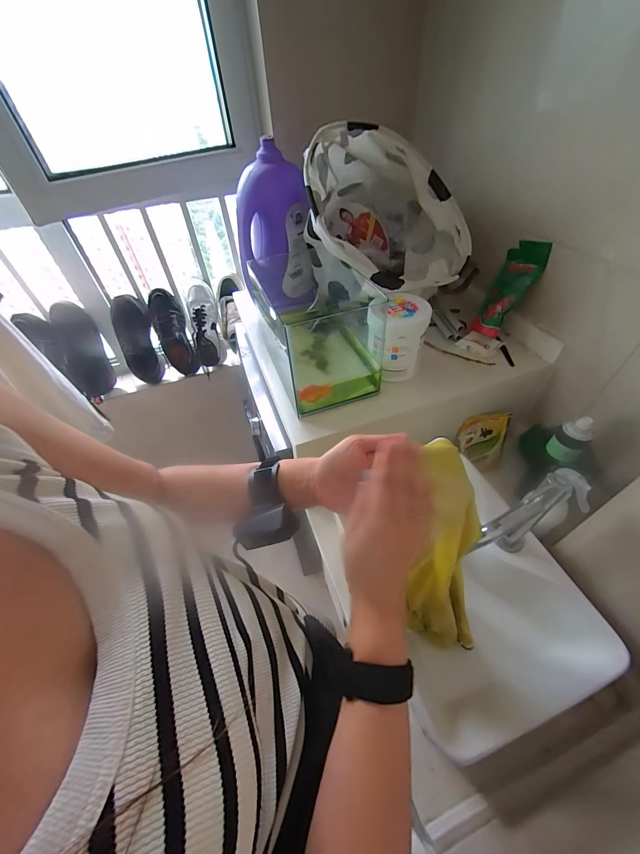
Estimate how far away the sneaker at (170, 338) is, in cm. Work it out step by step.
Edges: (158, 288), (187, 376)
Actual size across the line of sight: about 32.6 cm
Size in pixels = sqrt((187 - 158)^2 + (376 - 288)^2) = 93 px
Focal length: about 320 px
Distance = focal length * actual size / size in pixels = 320 * 32.6 / 93 = 112.2 cm
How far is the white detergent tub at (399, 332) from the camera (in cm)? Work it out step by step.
Edges: (399, 293), (399, 382)
Actual size across the line of sight: about 18.4 cm
Size in pixels = 382 - 293 = 89 px
Distance = focal length * actual size / size in pixels = 320 * 18.4 / 89 = 66.2 cm
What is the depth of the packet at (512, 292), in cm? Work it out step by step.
Edges: (535, 240), (488, 337)
Actual size across the line of sight: about 24.6 cm
Size in pixels = sqrt((535 - 488)^2 + (337 - 240)^2) = 108 px
Distance = focal length * actual size / size in pixels = 320 * 24.6 / 108 = 72.9 cm
